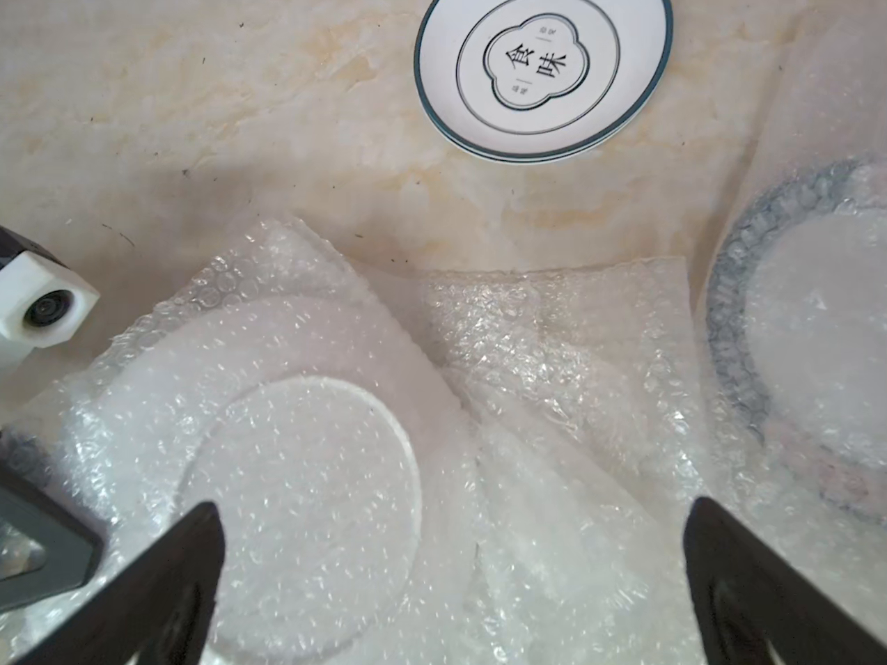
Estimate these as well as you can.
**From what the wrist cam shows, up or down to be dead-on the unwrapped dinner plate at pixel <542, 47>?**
up

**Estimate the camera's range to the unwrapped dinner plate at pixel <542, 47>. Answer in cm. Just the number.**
35.1

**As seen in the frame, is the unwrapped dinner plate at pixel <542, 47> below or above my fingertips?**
above

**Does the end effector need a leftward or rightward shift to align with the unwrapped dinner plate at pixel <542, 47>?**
right

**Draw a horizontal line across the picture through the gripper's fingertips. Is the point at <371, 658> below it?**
yes

